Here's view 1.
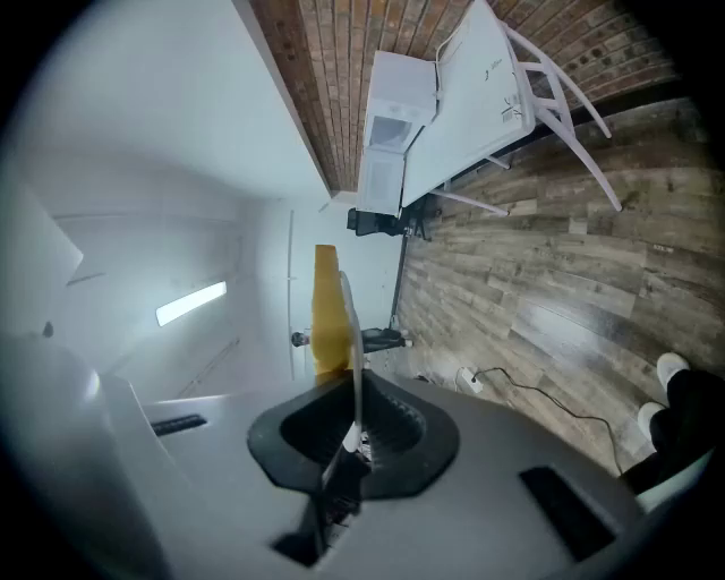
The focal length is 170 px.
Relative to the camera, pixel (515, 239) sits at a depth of eighty-seven centimetres.
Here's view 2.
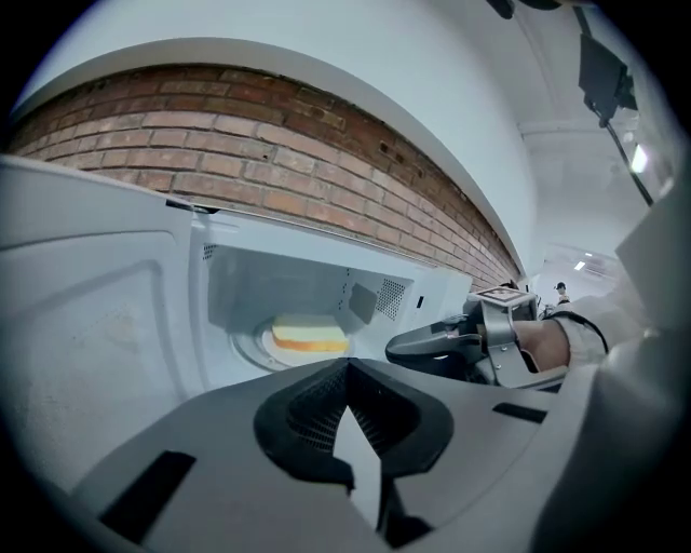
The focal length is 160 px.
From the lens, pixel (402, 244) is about sixty-one centimetres away.
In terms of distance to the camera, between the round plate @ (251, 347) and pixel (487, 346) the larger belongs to the round plate @ (251, 347).
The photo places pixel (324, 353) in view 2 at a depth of twenty-eight centimetres.
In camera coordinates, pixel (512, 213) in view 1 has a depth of eighty-eight centimetres.
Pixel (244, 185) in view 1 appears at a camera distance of one hundred ninety centimetres.
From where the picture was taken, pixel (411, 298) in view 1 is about two hundred sixty-one centimetres away.
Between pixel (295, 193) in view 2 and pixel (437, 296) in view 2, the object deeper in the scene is pixel (295, 193) in view 2.
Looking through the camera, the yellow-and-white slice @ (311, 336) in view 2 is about twenty-eight centimetres away.
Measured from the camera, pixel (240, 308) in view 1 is three hundred seventeen centimetres away.
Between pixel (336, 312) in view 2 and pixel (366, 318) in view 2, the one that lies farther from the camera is pixel (336, 312) in view 2.
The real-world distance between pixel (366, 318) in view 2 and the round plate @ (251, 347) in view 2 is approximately twenty-four centimetres.
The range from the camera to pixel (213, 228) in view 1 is two hundred sixteen centimetres.
